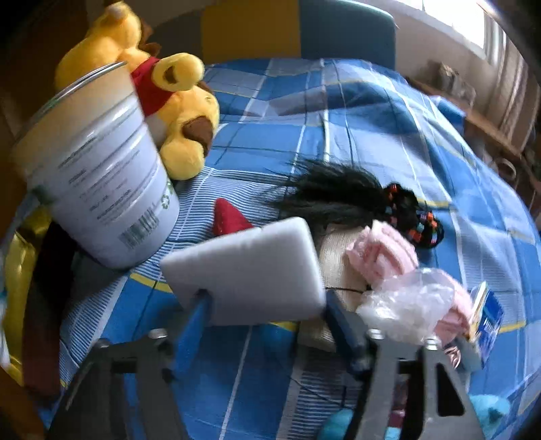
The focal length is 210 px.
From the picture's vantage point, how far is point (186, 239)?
0.185 m

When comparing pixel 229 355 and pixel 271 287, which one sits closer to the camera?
pixel 271 287

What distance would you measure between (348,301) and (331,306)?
0.038m

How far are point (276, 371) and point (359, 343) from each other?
0.268 feet

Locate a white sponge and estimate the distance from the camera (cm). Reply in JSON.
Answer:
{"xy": [247, 271], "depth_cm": 10.0}

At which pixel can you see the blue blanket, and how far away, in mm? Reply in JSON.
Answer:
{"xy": [355, 135], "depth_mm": 274}

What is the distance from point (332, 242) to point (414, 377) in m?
0.110

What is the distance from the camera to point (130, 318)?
0.472ft

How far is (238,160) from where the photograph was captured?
249 mm

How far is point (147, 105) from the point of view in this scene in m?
0.161

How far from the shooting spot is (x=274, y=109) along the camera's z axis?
1.293 feet

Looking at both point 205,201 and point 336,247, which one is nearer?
point 336,247

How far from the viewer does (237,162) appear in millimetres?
247

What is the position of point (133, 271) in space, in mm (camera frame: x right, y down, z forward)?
(-128, 34, 170)

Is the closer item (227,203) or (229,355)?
(229,355)

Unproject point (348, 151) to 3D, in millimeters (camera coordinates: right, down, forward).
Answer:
(113, -115, 249)

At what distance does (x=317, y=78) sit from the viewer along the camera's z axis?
386 millimetres

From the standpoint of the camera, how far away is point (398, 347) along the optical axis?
0.062 m

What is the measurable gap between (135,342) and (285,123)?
1.176 ft
